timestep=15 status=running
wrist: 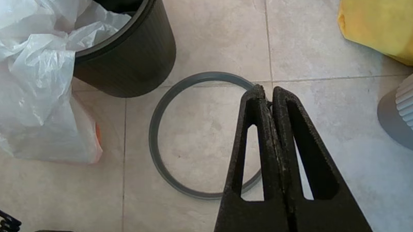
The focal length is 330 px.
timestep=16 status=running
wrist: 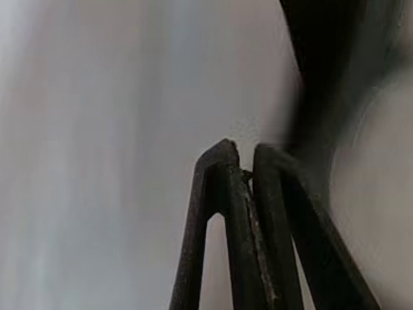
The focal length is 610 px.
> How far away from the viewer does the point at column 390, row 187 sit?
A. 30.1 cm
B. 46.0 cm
B. 46.0 cm
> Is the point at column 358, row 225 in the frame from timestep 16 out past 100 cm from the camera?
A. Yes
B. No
B. No
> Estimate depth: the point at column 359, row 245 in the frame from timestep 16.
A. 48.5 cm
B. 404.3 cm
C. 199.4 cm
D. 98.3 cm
A. 48.5 cm
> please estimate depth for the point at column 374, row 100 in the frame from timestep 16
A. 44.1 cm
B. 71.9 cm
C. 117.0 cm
A. 44.1 cm
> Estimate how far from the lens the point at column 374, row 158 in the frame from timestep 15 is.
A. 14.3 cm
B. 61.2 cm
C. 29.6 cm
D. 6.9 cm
B. 61.2 cm
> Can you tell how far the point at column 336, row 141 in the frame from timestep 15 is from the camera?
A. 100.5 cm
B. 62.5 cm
B. 62.5 cm
